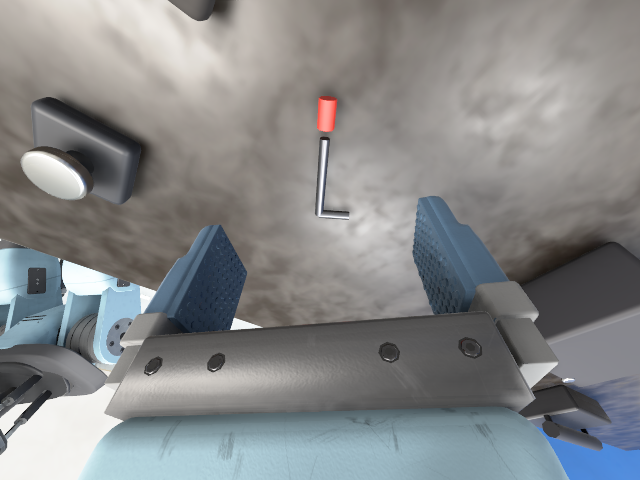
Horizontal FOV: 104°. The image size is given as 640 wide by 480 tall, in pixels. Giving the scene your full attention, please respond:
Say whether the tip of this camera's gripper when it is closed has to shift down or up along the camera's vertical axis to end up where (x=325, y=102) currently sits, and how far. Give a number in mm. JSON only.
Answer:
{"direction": "up", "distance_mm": 116}

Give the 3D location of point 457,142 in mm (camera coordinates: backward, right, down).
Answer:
(-246, 135, -96)

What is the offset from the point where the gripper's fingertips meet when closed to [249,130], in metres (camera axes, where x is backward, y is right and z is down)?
(-0.111, -0.069, -0.106)

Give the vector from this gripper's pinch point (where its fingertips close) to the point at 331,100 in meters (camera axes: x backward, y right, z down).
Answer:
(-0.079, 0.009, -0.118)

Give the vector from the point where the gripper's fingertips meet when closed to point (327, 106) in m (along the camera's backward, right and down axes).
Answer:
(-0.081, 0.006, -0.113)

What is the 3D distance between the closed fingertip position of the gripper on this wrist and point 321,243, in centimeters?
20.9

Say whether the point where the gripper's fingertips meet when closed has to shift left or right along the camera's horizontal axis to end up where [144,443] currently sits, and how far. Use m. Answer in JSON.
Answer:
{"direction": "left", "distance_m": 0.037}

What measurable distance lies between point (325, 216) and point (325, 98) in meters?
0.125

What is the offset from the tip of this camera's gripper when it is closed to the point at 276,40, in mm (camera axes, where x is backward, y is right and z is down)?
(-65, -35, -157)

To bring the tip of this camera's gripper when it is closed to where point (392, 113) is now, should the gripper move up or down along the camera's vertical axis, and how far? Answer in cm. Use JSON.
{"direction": "up", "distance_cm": 11.6}

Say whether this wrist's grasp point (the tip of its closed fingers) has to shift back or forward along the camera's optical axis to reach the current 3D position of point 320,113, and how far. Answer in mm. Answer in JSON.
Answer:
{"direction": "forward", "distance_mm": 87}

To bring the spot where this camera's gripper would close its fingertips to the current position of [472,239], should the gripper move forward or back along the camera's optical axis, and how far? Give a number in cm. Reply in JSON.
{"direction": "back", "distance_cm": 4.4}

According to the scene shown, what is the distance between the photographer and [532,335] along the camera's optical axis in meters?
0.062

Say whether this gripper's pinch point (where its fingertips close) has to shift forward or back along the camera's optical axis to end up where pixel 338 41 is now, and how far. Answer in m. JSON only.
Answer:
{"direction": "forward", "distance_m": 0.064}

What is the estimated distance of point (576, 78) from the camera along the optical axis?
20.9 centimetres

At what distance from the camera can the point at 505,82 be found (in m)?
0.212

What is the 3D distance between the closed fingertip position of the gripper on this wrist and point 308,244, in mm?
211

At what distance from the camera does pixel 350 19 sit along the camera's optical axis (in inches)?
7.36
